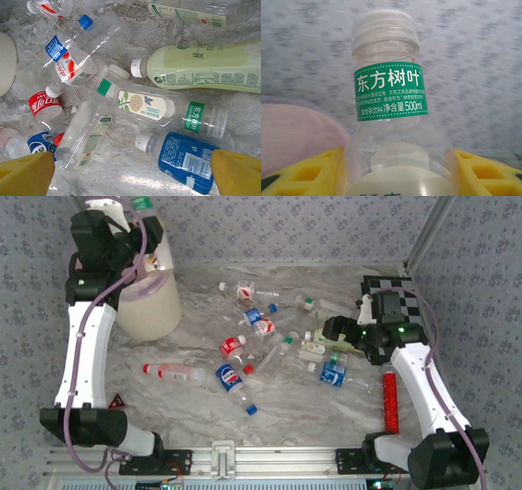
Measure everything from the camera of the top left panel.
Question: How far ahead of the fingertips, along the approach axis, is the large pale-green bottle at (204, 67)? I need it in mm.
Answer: ~118 millimeters

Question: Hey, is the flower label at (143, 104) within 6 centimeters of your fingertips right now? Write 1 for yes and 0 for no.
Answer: 0

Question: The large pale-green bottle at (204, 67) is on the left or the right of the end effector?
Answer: Right

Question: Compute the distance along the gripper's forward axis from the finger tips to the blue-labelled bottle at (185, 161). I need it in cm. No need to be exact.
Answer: ~7 centimeters

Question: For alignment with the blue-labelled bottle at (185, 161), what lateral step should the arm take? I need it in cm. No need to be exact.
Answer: Right: 7 centimeters

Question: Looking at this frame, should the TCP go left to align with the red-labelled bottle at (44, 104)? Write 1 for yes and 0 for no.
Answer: 1

